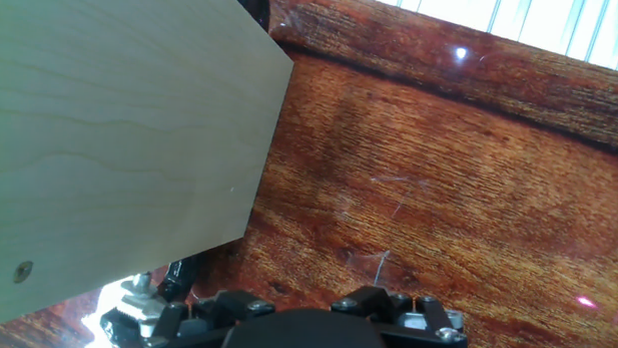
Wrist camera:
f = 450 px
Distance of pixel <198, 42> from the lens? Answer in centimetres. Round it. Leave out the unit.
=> 24
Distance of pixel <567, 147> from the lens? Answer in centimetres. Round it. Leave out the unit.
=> 36
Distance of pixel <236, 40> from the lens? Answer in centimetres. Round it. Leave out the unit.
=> 28
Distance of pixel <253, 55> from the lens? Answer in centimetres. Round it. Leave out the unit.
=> 31
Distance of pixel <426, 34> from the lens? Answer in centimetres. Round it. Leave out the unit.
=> 39
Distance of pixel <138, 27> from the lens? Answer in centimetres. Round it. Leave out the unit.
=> 19
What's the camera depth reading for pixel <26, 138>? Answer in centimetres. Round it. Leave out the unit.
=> 15
